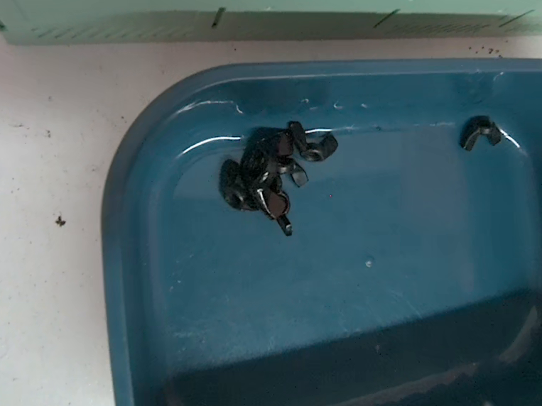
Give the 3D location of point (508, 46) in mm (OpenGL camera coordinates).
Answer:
(144, 89, -272)

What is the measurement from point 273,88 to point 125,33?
0.227 ft

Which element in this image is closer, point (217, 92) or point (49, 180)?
point (217, 92)

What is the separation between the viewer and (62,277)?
210 millimetres

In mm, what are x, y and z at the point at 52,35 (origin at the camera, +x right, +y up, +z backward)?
(-86, 63, -195)

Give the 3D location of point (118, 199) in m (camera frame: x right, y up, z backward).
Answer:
(-0.046, 0.001, -0.152)

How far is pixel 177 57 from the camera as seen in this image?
0.720 ft

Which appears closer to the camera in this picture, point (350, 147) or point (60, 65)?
point (60, 65)

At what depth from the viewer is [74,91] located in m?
0.209

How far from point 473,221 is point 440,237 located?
0.024m

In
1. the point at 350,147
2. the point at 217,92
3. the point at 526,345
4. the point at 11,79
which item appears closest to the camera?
the point at 217,92

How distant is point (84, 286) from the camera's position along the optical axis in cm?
21.2

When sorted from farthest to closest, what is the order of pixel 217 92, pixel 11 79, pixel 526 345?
pixel 526 345 → pixel 11 79 → pixel 217 92

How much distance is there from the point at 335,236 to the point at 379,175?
0.038 metres

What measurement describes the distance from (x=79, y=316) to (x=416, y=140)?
7.15 inches

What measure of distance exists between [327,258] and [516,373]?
130 mm

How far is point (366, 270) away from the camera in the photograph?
245 mm

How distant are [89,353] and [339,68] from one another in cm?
15.2

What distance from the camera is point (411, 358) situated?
9.95 inches

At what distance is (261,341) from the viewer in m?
0.231

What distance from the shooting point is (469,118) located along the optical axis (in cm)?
25.8

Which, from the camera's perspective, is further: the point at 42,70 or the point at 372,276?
the point at 372,276

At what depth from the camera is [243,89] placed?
0.174 m
